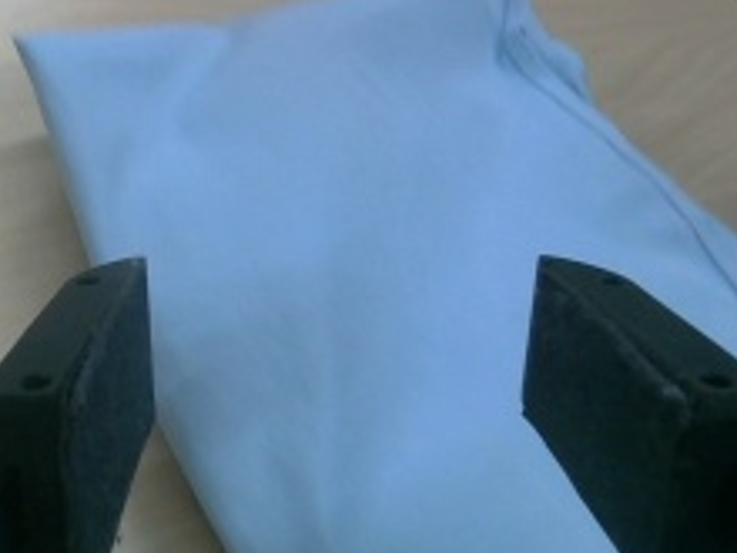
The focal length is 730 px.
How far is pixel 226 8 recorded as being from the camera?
249mm

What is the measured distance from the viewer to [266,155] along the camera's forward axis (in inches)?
7.39

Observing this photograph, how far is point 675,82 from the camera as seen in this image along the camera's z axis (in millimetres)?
394

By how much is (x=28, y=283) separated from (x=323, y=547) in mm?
88

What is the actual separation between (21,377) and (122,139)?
0.109 m

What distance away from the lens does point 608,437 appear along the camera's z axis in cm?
8.6

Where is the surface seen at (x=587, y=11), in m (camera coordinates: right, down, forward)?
(0.112, -0.138, 0.393)

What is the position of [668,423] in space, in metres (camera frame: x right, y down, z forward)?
(0.029, 0.014, 0.075)

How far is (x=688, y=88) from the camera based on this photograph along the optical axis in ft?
1.299

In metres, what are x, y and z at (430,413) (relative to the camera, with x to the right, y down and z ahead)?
(0.014, 0.033, 0.178)

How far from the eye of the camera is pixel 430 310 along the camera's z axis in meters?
0.196

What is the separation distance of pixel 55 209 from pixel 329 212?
70mm

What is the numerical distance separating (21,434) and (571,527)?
0.147m

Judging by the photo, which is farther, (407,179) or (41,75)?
(407,179)

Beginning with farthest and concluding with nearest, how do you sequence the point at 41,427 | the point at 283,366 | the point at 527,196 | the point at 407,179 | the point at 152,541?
the point at 527,196 → the point at 407,179 → the point at 283,366 → the point at 152,541 → the point at 41,427

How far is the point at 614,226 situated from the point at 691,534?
189mm

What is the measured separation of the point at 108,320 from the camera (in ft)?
0.265

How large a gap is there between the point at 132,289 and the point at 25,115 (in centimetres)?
11.9

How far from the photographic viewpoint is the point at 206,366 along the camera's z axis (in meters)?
0.152

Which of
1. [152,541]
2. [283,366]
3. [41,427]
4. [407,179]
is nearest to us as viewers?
[41,427]

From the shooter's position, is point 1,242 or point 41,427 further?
point 1,242

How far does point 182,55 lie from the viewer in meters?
0.184

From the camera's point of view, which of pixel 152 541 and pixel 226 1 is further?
pixel 226 1
